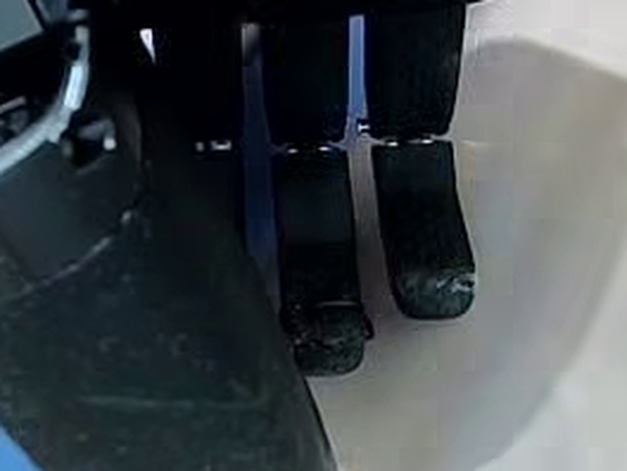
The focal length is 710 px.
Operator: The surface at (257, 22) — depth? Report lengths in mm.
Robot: 109
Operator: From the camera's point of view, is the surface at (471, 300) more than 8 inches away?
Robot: no
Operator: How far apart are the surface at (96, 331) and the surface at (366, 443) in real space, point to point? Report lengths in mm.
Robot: 81
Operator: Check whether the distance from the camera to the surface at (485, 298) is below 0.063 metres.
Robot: no
